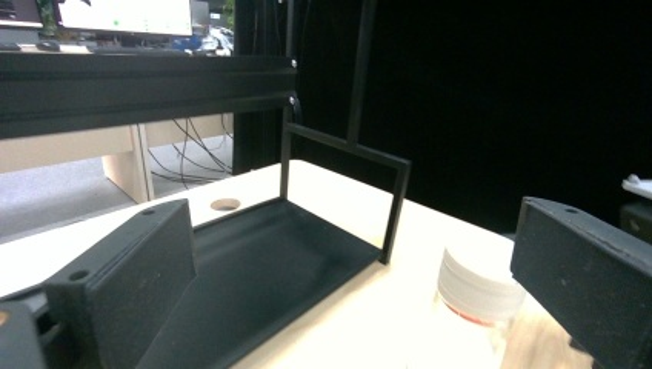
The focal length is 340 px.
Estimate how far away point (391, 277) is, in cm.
38.1
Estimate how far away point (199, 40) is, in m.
1.949
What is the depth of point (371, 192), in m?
0.605
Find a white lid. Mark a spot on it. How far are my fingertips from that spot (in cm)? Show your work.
Where the fingertips would meet: pixel (354, 207), depth ~ 11.4 cm
White lid: pixel (480, 291), depth ~ 18.1 cm
Forward = object depth - fingertip depth = 18.1 - 11.4 = 6.7 cm
Right of the fingertips ~ 7.4 cm
Down from the fingertips ~ 5.0 cm
Distance = sqrt(forward**2 + right**2 + down**2) = sqrt(6.7**2 + 7.4**2 + 5.0**2) = 11.2 cm
